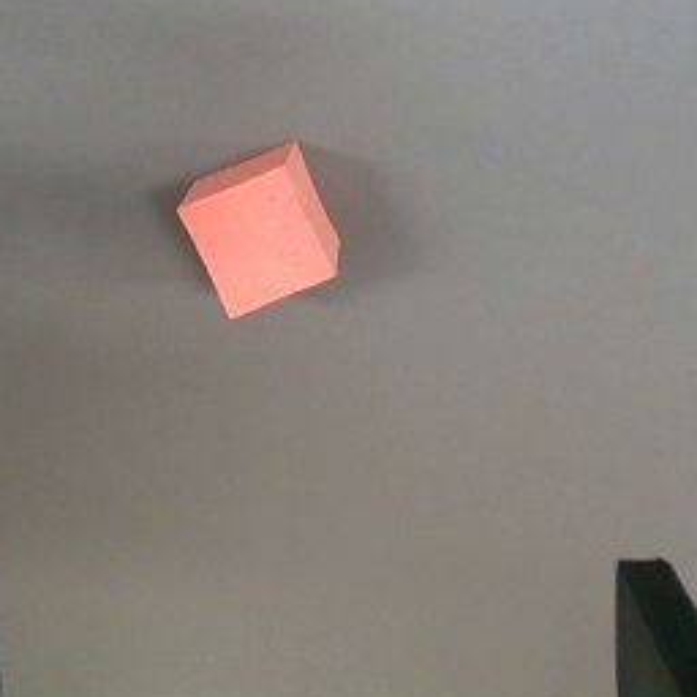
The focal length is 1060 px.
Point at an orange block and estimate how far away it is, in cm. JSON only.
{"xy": [257, 224], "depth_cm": 51.8}
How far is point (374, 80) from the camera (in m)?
0.555
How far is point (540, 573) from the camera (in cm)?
62.4
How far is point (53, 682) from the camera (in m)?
0.653
